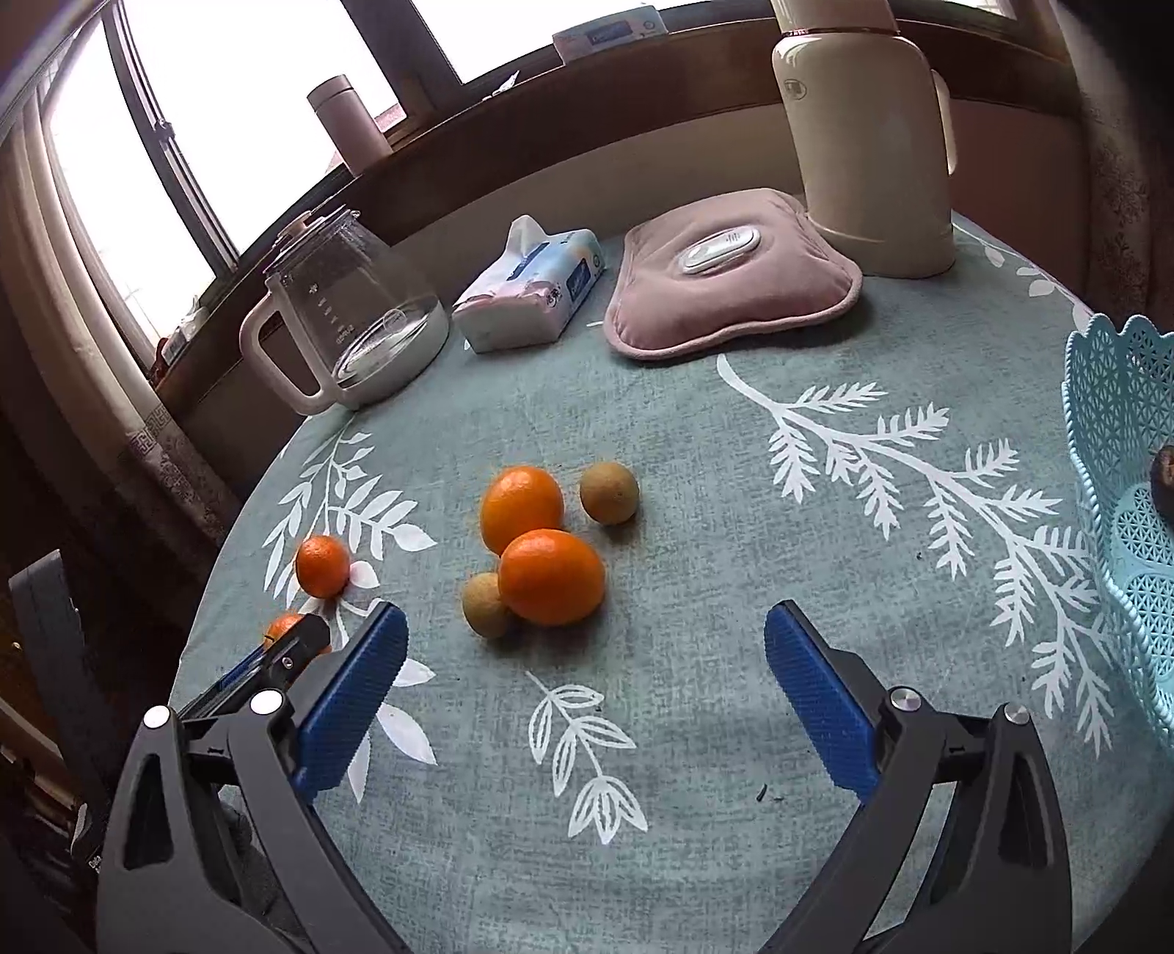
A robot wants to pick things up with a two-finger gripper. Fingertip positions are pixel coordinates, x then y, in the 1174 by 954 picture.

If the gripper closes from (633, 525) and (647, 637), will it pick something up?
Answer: No

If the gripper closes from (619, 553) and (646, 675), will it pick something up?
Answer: No

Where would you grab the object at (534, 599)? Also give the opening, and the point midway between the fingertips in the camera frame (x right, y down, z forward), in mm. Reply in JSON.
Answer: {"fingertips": [[491, 595], [646, 578]], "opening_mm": 70, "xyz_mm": [-8, 43, 179]}

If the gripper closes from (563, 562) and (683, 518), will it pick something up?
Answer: No

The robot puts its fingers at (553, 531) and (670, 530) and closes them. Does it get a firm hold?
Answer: No

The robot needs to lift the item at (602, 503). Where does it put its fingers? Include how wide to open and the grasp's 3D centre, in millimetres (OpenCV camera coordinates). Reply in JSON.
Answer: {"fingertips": [[561, 502], [675, 495]], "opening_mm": 56, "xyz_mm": [15, 8, 203]}

